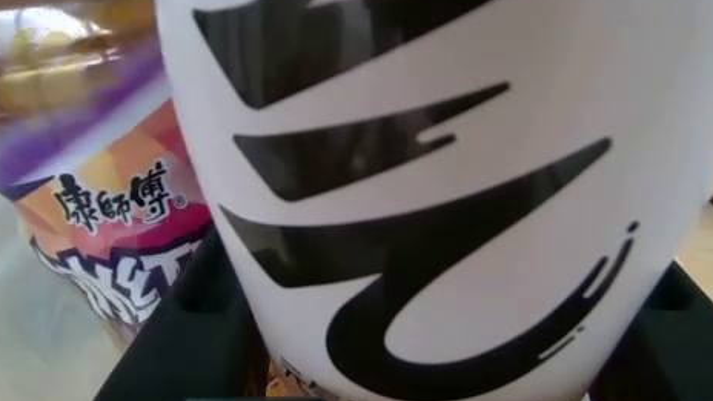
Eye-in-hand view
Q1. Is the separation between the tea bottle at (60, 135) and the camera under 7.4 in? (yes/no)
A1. yes

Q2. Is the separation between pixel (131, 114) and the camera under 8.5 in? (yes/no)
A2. yes

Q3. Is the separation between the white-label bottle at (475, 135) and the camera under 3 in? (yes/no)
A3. yes

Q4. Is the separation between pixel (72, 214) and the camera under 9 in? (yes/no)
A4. yes

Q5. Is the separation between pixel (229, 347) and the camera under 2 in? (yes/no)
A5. no

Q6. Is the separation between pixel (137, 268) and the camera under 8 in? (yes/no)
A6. yes

